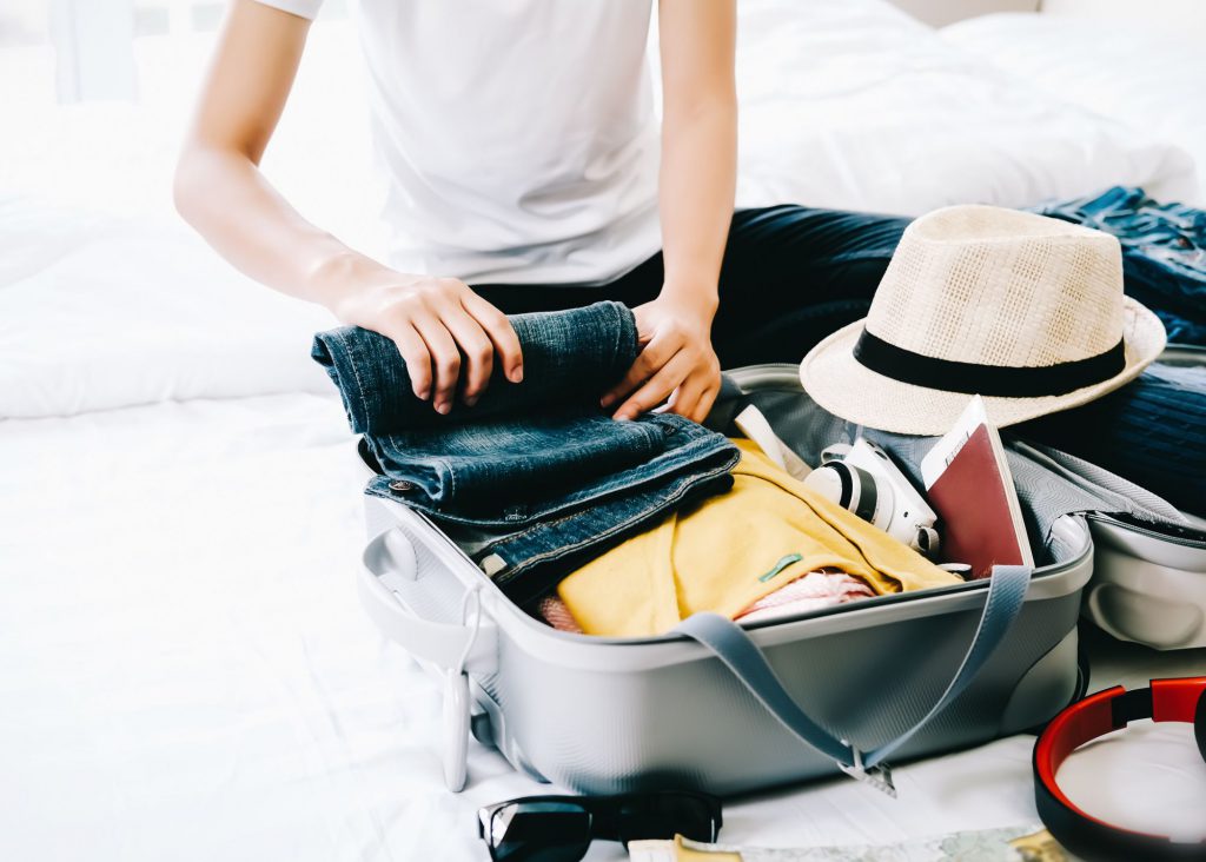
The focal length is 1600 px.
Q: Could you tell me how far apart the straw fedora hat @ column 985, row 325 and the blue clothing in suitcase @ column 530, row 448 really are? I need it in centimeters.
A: Straight line: 35.0 centimeters.
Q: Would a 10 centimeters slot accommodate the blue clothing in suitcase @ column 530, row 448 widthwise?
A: No
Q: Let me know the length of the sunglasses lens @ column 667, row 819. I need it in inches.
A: Probably 2.1 inches.
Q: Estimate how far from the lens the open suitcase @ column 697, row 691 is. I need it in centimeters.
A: It's roughly 93.4 centimeters from the lens.
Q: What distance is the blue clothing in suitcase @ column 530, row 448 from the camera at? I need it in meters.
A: Depth: 1.103 meters.
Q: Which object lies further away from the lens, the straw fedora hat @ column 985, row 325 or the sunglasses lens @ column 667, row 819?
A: The straw fedora hat is further.
